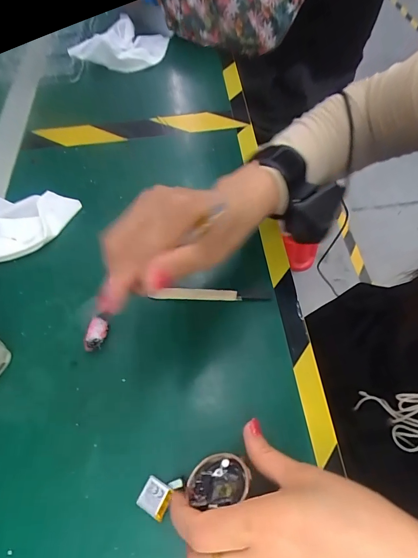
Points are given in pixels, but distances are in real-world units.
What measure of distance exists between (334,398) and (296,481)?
265 mm

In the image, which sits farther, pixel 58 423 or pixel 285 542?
pixel 58 423

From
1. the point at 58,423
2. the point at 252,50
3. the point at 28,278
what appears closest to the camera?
the point at 58,423

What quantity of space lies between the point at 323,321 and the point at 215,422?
0.259m

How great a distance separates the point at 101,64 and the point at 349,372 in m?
0.571

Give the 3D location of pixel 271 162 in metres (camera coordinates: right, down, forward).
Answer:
(0.051, -0.095, 0.281)

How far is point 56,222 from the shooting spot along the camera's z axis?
1.193 ft

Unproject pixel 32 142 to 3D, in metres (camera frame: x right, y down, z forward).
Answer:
(-0.225, -0.173, 0.439)

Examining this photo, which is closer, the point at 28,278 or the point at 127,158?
the point at 28,278

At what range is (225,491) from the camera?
0.226 meters

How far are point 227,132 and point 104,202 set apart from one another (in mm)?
195

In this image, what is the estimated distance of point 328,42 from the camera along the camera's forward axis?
61.3 centimetres

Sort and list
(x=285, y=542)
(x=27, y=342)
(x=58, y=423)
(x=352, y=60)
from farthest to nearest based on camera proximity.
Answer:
(x=352, y=60) → (x=27, y=342) → (x=58, y=423) → (x=285, y=542)

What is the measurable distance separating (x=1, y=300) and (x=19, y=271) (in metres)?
0.033

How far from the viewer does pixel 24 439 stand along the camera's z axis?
0.264 meters

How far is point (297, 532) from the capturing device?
17.6cm

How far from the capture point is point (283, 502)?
0.187 m

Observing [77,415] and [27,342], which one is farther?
[27,342]

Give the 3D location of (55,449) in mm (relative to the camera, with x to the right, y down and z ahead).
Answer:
(-116, 128, 259)

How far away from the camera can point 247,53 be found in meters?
0.562

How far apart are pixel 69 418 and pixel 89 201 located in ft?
0.748

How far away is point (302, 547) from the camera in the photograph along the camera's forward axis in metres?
0.173

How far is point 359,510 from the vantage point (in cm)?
18.4
